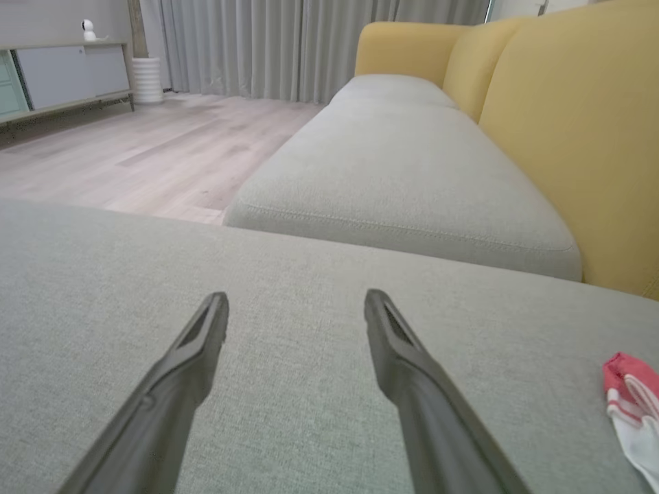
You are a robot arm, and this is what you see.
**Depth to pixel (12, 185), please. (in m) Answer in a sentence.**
The image puts pixel (12, 185) at a depth of 1.30 m.

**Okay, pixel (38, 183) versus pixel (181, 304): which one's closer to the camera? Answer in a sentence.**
Of pixel (38, 183) and pixel (181, 304), the camera is closer to pixel (181, 304).

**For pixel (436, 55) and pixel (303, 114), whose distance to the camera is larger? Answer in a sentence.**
Of pixel (436, 55) and pixel (303, 114), the one farther from the camera is pixel (303, 114).

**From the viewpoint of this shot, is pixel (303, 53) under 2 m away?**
No

